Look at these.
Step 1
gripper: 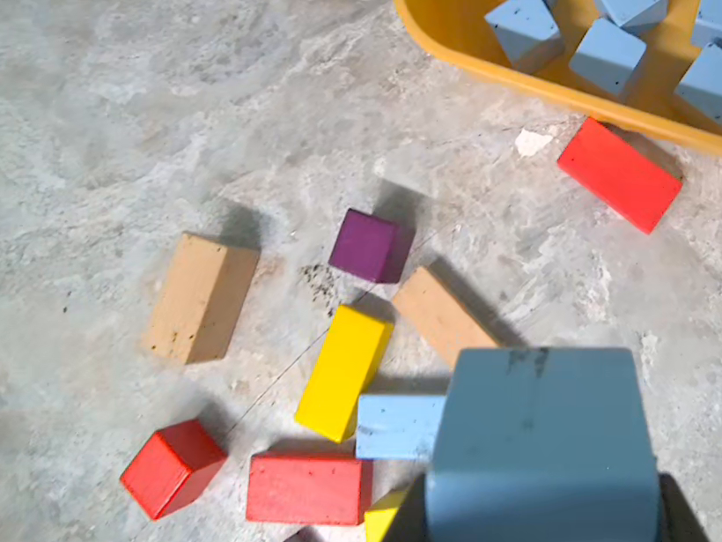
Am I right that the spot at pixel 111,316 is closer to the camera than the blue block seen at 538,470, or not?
No

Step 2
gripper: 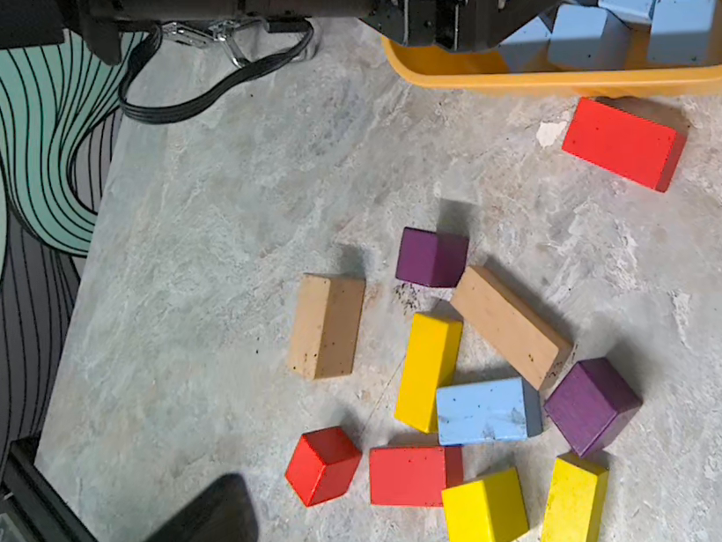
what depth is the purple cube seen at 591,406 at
Roughly 268 mm

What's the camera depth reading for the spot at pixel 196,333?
Roughly 564 mm

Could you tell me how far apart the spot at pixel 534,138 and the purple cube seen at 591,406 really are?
Roughly 144 mm

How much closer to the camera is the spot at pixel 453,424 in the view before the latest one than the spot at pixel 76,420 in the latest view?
613 mm

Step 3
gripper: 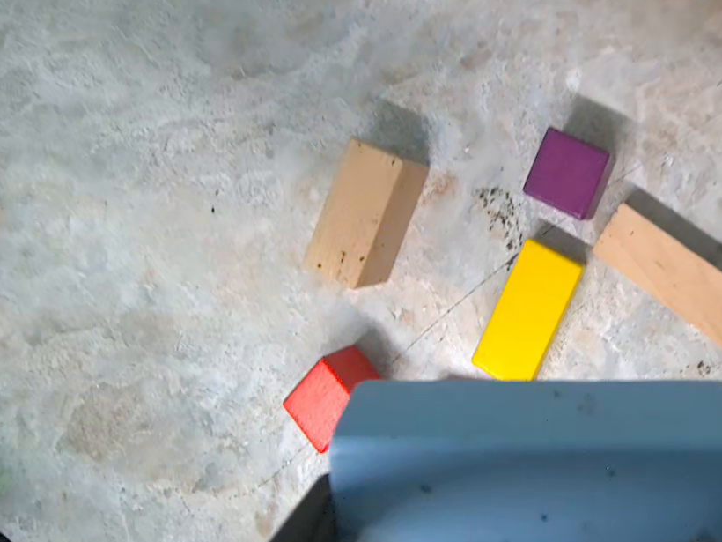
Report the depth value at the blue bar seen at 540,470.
Roughly 83 mm

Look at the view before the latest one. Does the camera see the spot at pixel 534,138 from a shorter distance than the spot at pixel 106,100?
Yes

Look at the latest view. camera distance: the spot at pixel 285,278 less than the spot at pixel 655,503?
No

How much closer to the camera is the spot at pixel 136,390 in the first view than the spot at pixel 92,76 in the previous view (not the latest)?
370 mm

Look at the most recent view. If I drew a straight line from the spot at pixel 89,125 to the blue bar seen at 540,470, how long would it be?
Roughly 366 mm

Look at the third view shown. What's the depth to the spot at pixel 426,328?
Roughly 297 mm

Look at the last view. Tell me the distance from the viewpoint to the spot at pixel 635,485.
Roughly 80 mm

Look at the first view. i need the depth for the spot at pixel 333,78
Roughly 362 mm

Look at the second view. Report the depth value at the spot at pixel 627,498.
Roughly 281 mm

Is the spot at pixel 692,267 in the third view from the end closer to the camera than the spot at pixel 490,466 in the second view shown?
Yes

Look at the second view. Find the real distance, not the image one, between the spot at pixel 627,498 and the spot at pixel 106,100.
Roughly 707 mm

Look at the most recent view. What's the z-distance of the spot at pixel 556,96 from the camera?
Roughly 261 mm

